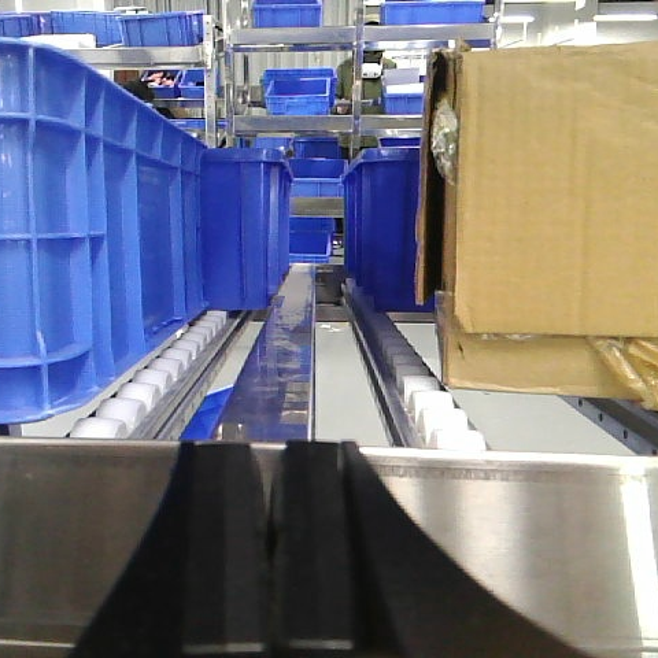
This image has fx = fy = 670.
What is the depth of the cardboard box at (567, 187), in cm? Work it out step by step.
True size ≈ 19.1 cm
Opposite edges: (567, 47), (567, 394)
Size in the image = 394 − 47 = 347 px
Depth = focal length × true size ÷ size in the image = 670 × 19.1 ÷ 347 = 36.9 cm
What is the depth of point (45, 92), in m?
0.29
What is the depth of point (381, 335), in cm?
59.1
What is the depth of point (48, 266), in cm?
30.3
